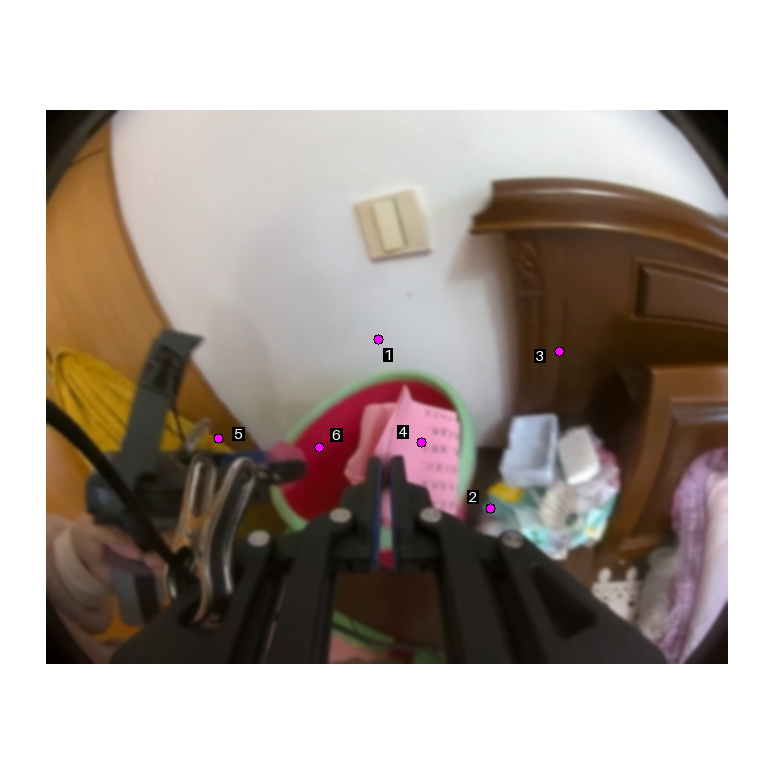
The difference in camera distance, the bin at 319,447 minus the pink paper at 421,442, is 25 centimeters.
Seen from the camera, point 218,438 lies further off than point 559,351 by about 41 centimeters.
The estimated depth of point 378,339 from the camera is 40 centimeters.
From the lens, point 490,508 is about 33 centimeters away.
